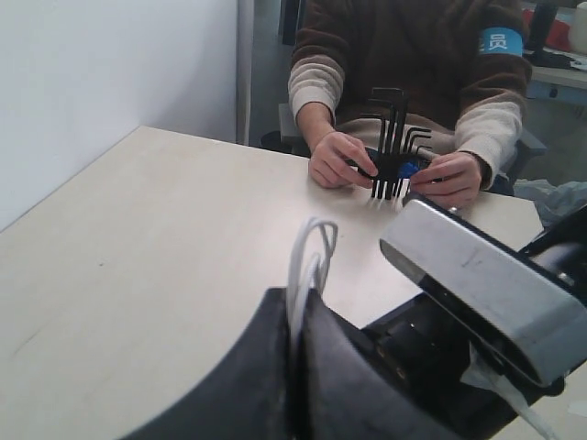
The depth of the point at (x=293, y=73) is 101cm.
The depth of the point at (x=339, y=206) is 67cm.
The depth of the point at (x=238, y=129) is 141cm.
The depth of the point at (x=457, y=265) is 19cm.
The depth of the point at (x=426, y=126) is 96cm.
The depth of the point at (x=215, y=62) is 112cm.
